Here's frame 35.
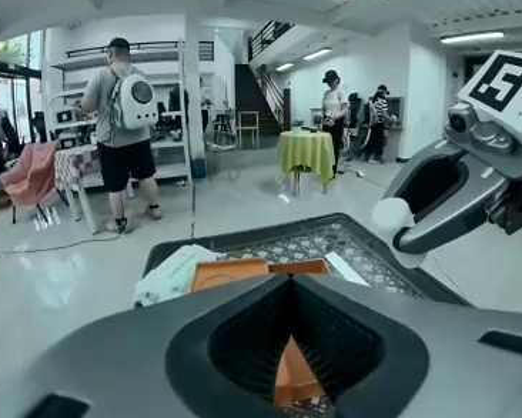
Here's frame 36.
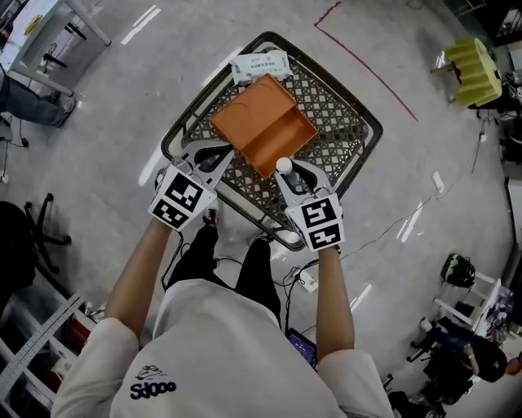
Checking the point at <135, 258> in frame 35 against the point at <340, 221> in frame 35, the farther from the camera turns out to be the point at <135, 258> in frame 35.
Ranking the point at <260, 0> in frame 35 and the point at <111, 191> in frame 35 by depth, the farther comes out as the point at <260, 0> in frame 35.
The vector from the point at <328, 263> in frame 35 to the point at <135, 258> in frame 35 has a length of 1.6 m.
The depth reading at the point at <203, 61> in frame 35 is 6.4 m.
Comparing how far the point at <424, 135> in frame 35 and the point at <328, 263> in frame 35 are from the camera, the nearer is the point at <328, 263> in frame 35.
